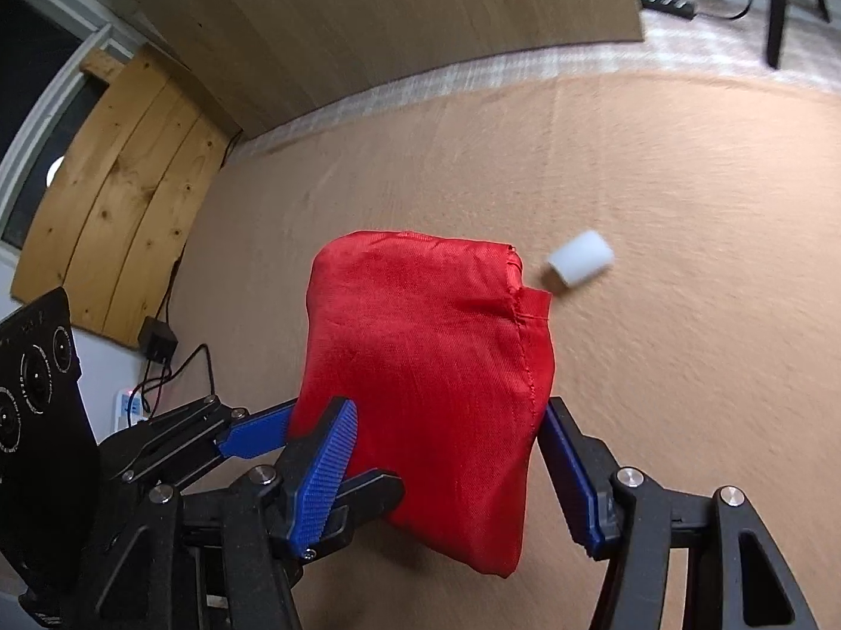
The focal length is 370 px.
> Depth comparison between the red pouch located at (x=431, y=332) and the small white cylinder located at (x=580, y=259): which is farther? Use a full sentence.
Of the red pouch located at (x=431, y=332) and the small white cylinder located at (x=580, y=259), the one with the larger depth is the small white cylinder.
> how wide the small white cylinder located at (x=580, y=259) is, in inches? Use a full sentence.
The small white cylinder located at (x=580, y=259) has a width of 0.8 in.
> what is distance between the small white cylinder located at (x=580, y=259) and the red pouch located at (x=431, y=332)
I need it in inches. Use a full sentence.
The straight-line distance between the small white cylinder located at (x=580, y=259) and the red pouch located at (x=431, y=332) is 4.0 in.
